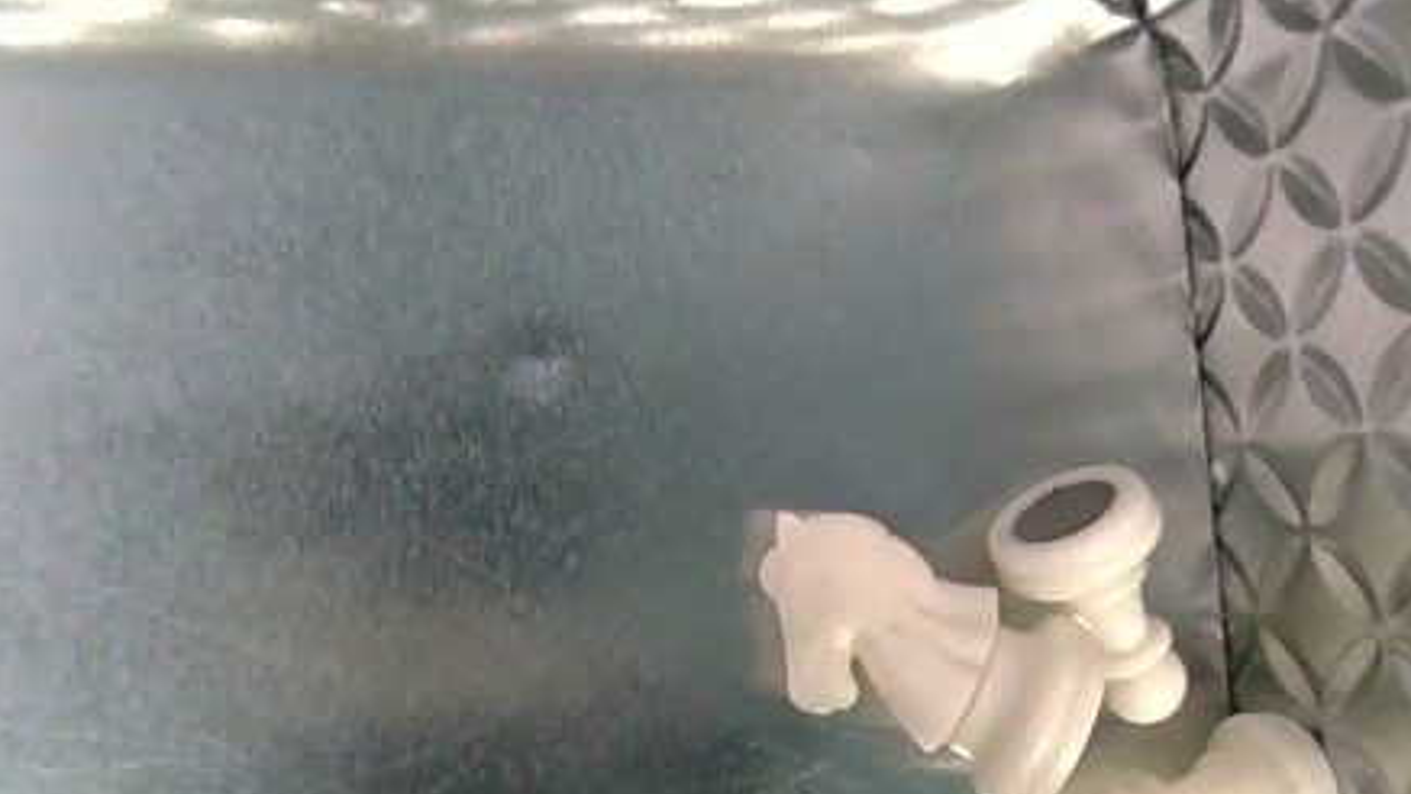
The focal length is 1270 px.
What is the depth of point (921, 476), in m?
0.123
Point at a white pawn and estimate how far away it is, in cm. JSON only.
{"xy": [1073, 540], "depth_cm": 11.6}
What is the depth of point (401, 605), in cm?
10.7
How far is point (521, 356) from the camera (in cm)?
11.1
